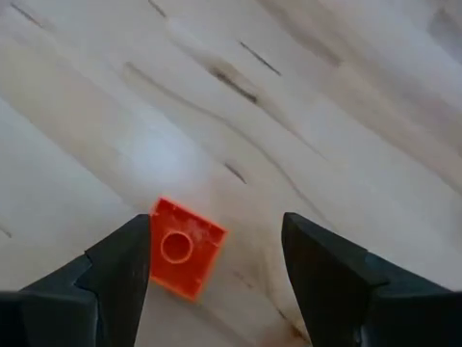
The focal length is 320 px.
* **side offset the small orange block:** 0.9 centimetres left
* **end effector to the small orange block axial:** 1.4 centimetres
